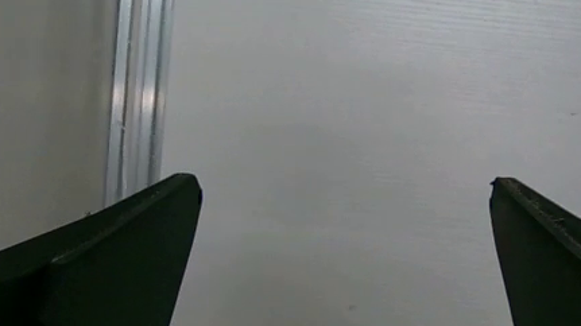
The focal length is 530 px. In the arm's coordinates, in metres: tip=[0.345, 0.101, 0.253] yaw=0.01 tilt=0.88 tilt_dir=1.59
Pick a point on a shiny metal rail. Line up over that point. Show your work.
Shiny metal rail: at (142, 2)
Spot straight below the gripper: (360, 151)
Error right in the picture ≈ -0.169 m
Error up in the picture ≈ 0.115 m
Picture right, in the arm's axes = (cos(yaw), sin(yaw)) = (cos(0.01), sin(0.01)) = (1.000, 0.010)
Picture up, in the arm's axes = (-sin(yaw), cos(yaw)) = (-0.010, 1.000)
Move = error right · picture right + error up · picture up = -0.169 · (1.000, 0.010) + 0.115 · (-0.010, 1.000) = (-0.170, 0.113) m
New position = tip + move = (0.345, 0.101) + (-0.170, 0.113) = (0.175, 0.214) m
Length of the move = √((-0.170)² + 0.113²) = 0.204 m
Lined up before the move (within 0.02 m)? 0.204 ≥ 0.02, so no
